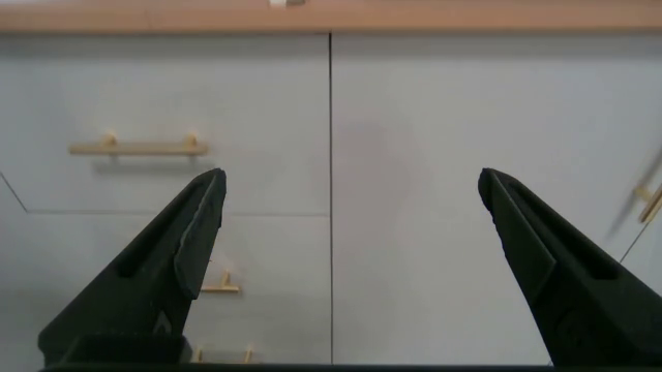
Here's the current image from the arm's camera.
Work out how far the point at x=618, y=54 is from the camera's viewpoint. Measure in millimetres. Its depth is about 340mm.
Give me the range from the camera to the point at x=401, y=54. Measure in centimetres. Roughly 34.4cm.
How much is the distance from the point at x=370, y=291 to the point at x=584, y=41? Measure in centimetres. It's about 42.5cm.
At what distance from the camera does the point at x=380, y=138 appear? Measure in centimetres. Close to 39.9cm.
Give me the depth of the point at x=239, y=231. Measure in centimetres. Maybe 47.4cm.
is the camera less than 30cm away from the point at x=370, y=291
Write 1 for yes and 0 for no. 0
